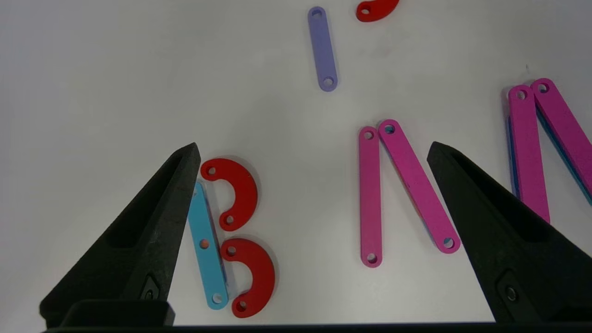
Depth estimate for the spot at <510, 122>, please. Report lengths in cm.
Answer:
That's 27.0 cm.
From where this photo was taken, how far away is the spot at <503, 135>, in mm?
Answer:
It's roughly 275 mm from the lens.
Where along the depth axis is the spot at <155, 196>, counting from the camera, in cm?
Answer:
Somewhere near 9.0 cm.
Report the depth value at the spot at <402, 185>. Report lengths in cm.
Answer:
Maybe 27.9 cm.
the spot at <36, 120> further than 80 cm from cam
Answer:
no
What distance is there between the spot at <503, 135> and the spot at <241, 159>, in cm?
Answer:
Roughly 24.9 cm.
